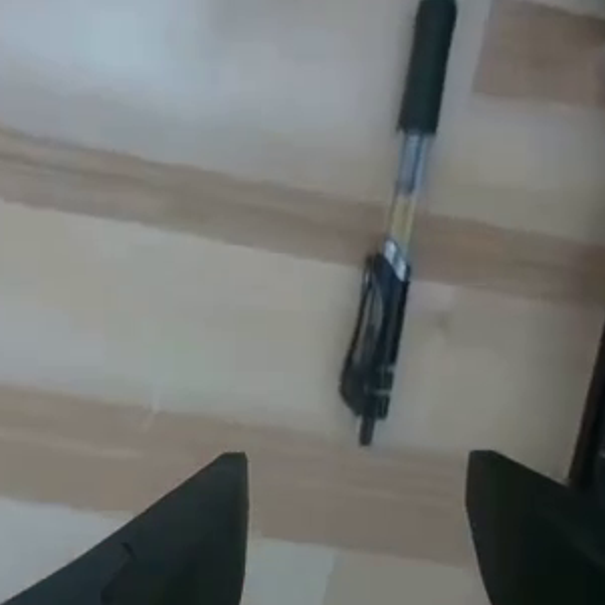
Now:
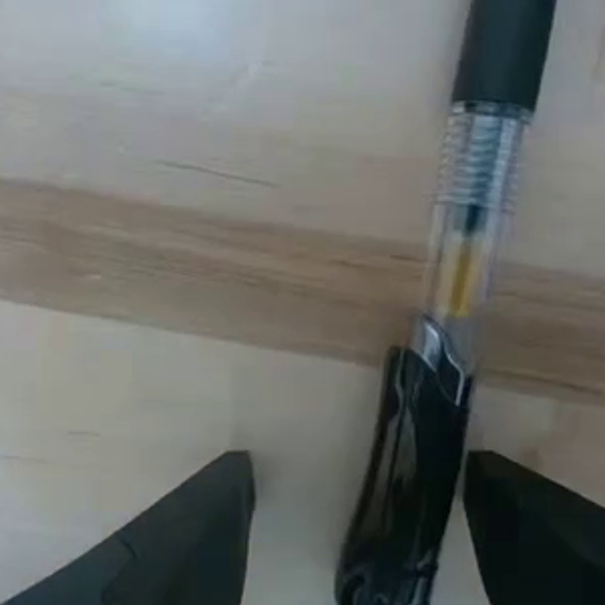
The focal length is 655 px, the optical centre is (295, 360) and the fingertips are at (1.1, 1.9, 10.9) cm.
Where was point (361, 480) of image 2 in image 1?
[353, 327]
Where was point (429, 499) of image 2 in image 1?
[391, 336]
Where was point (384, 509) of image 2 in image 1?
[365, 342]
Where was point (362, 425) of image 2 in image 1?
[351, 297]
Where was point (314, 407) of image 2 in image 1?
[324, 288]
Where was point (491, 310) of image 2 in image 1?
[418, 238]
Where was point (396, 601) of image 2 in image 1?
[374, 388]
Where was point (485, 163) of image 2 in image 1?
[414, 161]
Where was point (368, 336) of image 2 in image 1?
[352, 250]
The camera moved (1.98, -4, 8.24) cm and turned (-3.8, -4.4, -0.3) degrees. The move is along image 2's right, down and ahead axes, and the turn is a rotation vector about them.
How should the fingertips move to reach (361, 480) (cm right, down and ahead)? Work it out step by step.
Same point in image 1: (353, 327)
Lens distortion: small
With the camera's turn undone = (353, 327) rotated by (3.8, 4.4, 0.3) degrees = (405, 283)
Disparity in y = 283 - 480 = -197 px
Pixels from centre = 283 - 360 = -77 px
Depth = (focal length * move down - pixels from centre * move ahead) / disparity = (655 * (-4) - (-77) * 8.24) / (-197) = (-2620 - (-634.48)) / (-197) = -1985.52 / (-197) = 10.1 cm
Right of the camera = (x - centre x) * depth / focal length = (361 - 295) * 10.1 / 655 = 1.0 cm
Down from the camera = (y - centre y) * depth / focal length = (480 - 360) * 10.1 / 655 = 1.9 cm
From the fingertips = (right, down, depth) - fingertips = (1.0, 1.9, 10.1) - (1.1, 1.9, 10.9) = (-0.1, 0.0, -0.8) cm
Between the fingers? yes
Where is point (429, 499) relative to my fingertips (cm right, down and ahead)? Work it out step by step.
Same point in image 1: (391, 336)
Lens distortion: small
With the camera's turn undone = (391, 336) rotated by (3.8, 4.4, 0.3) degrees = (444, 292)
Disparity in y = 292 - 499 = -207 px
Pixels from centre = 292 - 360 = -68 px
Depth = (focal length * move down - pixels from centre * move ahead) / disparity = (655 * (-4) - (-68) * 8.24) / (-207) = (-2620 - (-560.32)) / (-207) = -2059.68 / (-207) = 10.0 cm
Right of the camera = (x - centre x) * depth / focal length = (429 - 295) * 10.0 / 655 = 2.0 cm
Down from the camera = (y - centre y) * depth / focal length = (499 - 360) * 10.0 / 655 = 2.1 cm
From the fingertips = (right, down, depth) - fingertips = (2.0, 2.1, 10.0) - (1.1, 1.9, 10.9) = (0.9, 0.2, -0.9) cm
Between the fingers? yes
